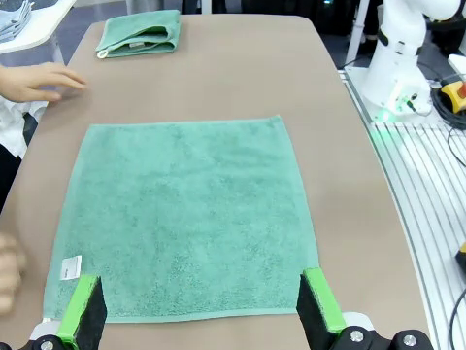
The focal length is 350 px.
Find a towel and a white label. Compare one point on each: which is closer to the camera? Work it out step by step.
Towel: pixel (187, 216), depth ≈ 47.4 cm
White label: pixel (71, 265), depth ≈ 42.9 cm
Compare the depths: 42.9 < 47.4
Answer: white label
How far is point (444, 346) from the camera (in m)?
0.453
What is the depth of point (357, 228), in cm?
45.3
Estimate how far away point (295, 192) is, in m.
0.495
